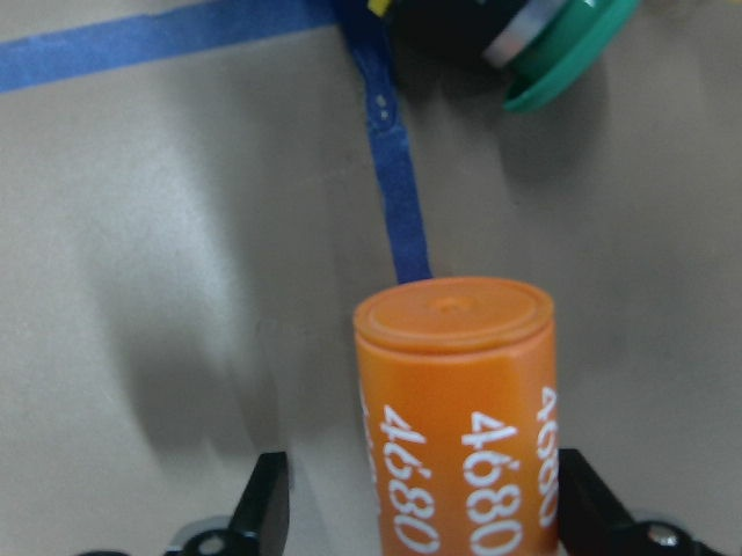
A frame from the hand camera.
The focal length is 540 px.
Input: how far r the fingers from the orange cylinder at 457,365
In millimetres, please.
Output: Close to 67 millimetres.
